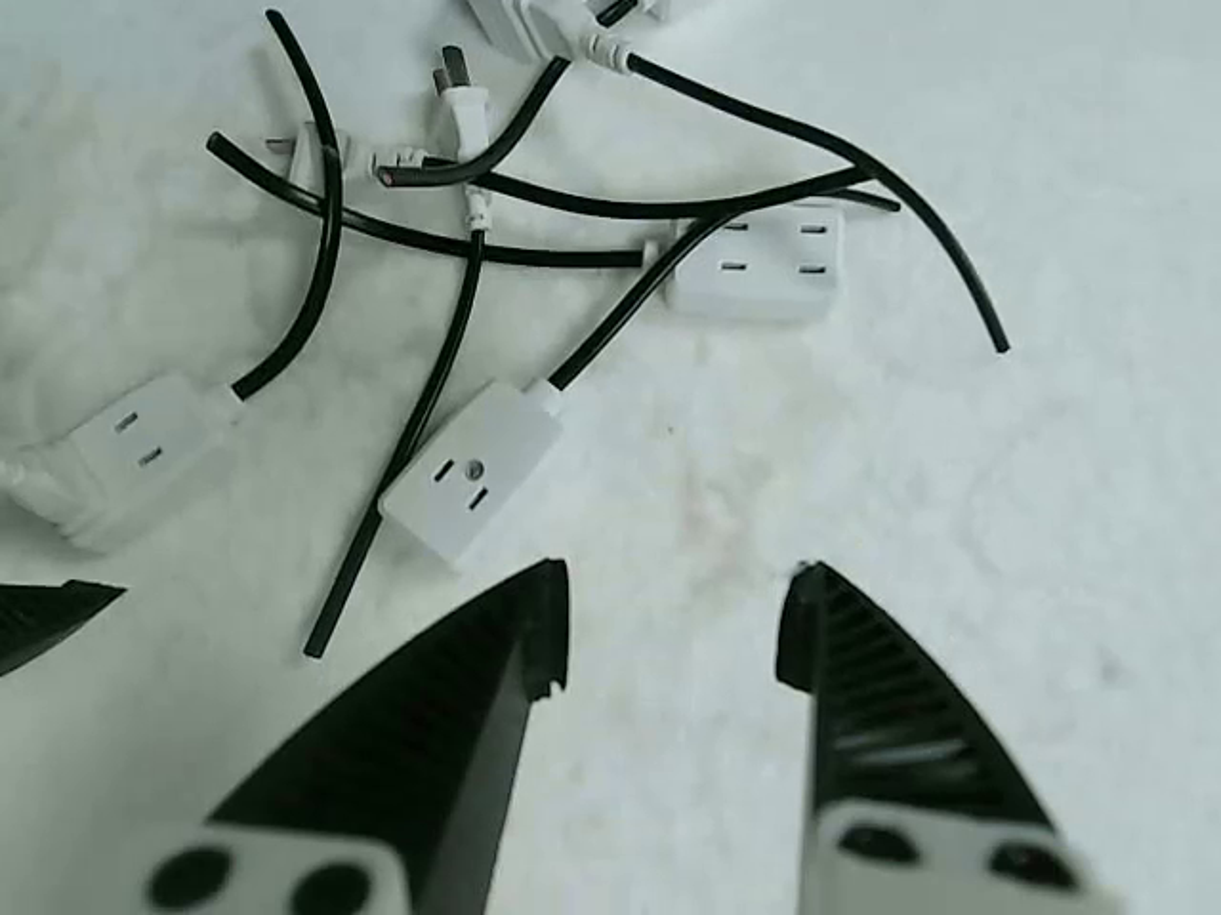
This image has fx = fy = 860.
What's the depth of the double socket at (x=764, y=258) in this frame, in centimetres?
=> It's 23.8 centimetres away.
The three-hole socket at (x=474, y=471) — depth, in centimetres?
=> Its depth is about 22.8 centimetres.
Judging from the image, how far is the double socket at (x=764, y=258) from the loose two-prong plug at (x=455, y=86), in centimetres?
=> About 10.4 centimetres, straight-line.
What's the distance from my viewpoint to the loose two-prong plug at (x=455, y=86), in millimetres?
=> Depth: 251 millimetres.
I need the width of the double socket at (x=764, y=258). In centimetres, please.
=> The double socket at (x=764, y=258): about 3.0 centimetres.
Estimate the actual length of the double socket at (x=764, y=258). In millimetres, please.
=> Around 44 millimetres long.
